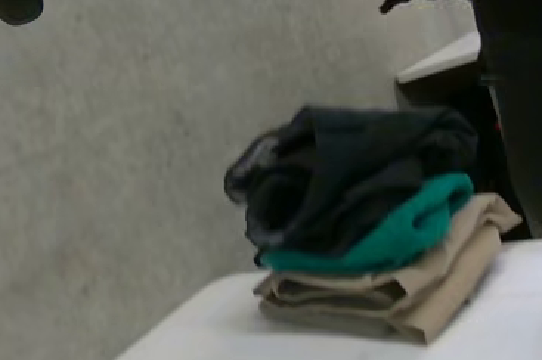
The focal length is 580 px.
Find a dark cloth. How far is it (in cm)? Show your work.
Position in the image: (322, 179)
Edges: (308, 107), (383, 217)
Size in pixels = sqrt((383 - 308)^2 + (217 - 107)^2) = 133 px
Actual size: about 13.1 cm
Distance = focal length * actual size / size in pixels = 580 * 13.1 / 133 = 57.1 cm
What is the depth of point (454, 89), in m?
1.81
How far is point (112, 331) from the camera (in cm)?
80.8
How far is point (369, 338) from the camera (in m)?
0.59
